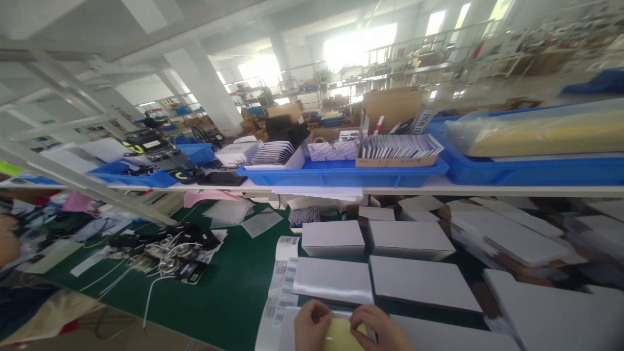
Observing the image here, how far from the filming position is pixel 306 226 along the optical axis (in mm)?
625

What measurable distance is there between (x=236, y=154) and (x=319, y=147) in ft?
0.876

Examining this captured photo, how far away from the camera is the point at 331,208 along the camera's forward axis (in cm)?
84.7

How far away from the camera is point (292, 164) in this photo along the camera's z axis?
0.392 m

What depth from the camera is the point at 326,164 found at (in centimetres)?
46.0

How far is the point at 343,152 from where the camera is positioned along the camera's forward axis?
439 mm

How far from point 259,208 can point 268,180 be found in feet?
2.178

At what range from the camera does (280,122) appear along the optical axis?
48.6 cm

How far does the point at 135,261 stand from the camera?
26.66 inches

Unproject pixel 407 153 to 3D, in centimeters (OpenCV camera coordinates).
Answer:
(16.1, -4.9, 27.8)

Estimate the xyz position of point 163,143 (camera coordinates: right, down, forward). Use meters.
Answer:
(-0.417, -0.120, 0.411)

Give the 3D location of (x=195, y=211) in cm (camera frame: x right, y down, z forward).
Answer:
(-83.4, 34.1, 104.8)

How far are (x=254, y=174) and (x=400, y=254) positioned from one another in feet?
1.940

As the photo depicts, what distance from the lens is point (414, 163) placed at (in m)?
0.281

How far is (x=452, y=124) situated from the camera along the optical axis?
38.7 centimetres

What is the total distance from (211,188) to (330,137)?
44.4 centimetres
